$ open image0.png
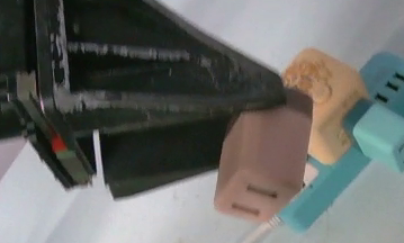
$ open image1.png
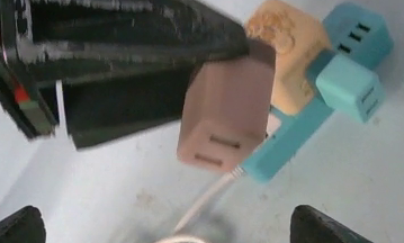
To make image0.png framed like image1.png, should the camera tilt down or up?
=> down
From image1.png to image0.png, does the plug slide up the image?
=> no
